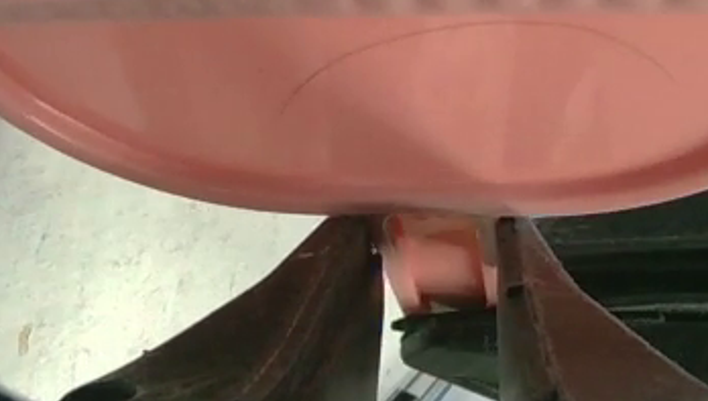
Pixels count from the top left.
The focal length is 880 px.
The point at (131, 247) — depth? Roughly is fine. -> 22 cm
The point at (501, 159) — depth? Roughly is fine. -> 12 cm
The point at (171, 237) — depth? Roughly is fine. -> 24 cm
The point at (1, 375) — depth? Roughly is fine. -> 20 cm
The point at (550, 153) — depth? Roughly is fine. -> 11 cm
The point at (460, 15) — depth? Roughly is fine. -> 9 cm
